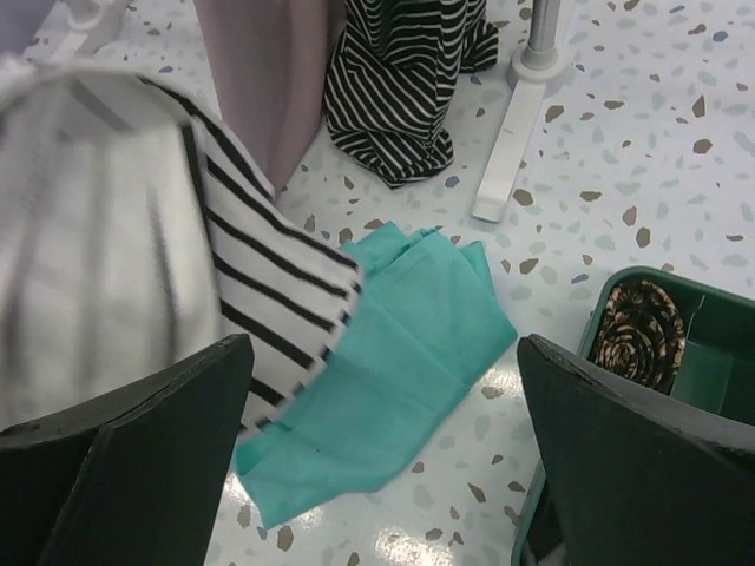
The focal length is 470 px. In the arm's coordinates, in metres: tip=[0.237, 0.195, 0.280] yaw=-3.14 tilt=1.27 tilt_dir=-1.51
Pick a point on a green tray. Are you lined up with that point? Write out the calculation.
Green tray: pixel (714, 382)
Where the gripper would land if lowered vertically: (439, 425)
Error right in the image ~ 0.219 m
Error up in the image ~ 0.031 m
Image right, in the arm's axes = (cos(yaw), sin(yaw)) = (cos(-3.14), sin(-3.14)) = (-1.000, -0.002)
Image up, in the arm's axes = (-sin(yaw), cos(yaw)) = (0.002, -1.000)
Move = error right * image right + error up * image up = 0.219 * (-1.000, -0.002) + 0.031 * (0.002, -1.000) = (-0.219, -0.031) m
Target = tip + move = (0.237, 0.195) + (-0.219, -0.031) = (0.018, 0.164) m
Length of the move = sqrt((-0.219)**2 + (-0.031)**2) = 0.221 m
Lined up (within 0.02 m)? 0.221 >= 0.02, so no
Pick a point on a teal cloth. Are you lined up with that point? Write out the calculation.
Teal cloth: pixel (428, 330)
Where the gripper would land if lowered vertically: (439, 425)
Error right in the image ~ -0.005 m
Error up in the image ~ 0.074 m
Image right, in the arm's axes = (cos(yaw), sin(yaw)) = (cos(-3.14), sin(-3.14)) = (-1.000, -0.002)
Image up, in the arm's axes = (-sin(yaw), cos(yaw)) = (0.002, -1.000)
Move = error right * image right + error up * image up = -0.005 * (-1.000, -0.002) + 0.074 * (0.002, -1.000) = (0.005, -0.074) m
Target = tip + move = (0.237, 0.195) + (0.005, -0.074) = (0.242, 0.121) m
Length of the move = sqrt(0.005**2 + (-0.074)**2) = 0.074 m
Lined up (within 0.02 m)? 0.074 >= 0.02, so no
